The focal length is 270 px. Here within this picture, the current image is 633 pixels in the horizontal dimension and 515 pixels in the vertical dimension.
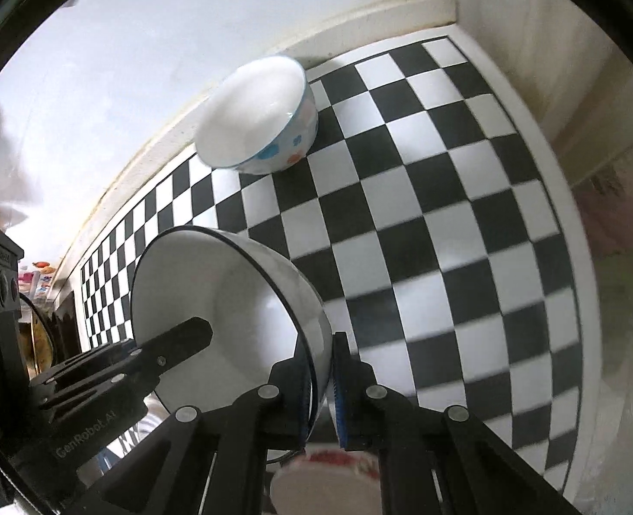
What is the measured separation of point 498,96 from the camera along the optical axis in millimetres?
159

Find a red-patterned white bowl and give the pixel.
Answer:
(335,488)

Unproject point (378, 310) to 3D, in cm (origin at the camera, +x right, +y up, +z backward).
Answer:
(4.7, -4.0, -19.5)

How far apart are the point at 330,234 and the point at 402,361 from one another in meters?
0.115

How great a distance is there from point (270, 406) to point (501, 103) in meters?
0.265

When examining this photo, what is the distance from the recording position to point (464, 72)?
170 millimetres

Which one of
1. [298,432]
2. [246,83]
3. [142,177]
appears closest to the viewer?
[298,432]

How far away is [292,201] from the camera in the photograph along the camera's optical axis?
0.230 m

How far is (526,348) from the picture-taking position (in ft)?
0.480

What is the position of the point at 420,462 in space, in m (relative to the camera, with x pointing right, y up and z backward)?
(0.025, -0.049, -0.046)

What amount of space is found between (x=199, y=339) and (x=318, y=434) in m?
0.143

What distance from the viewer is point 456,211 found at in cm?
17.6

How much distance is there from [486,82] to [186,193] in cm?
34.3

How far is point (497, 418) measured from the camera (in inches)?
5.81

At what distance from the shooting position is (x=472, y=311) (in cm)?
16.7

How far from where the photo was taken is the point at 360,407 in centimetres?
7.5

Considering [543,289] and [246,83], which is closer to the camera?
[543,289]

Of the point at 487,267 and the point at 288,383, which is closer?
the point at 288,383
